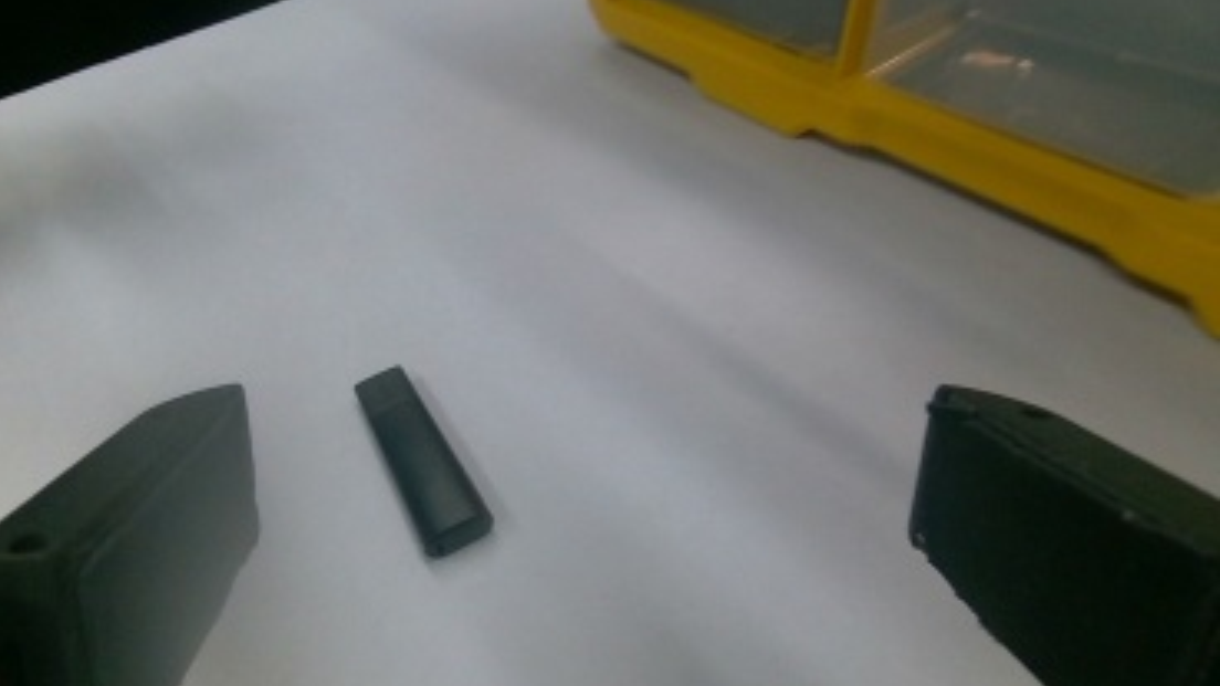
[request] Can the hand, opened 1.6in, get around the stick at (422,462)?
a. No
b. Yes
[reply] b
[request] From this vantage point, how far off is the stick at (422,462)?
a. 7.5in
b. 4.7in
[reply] a
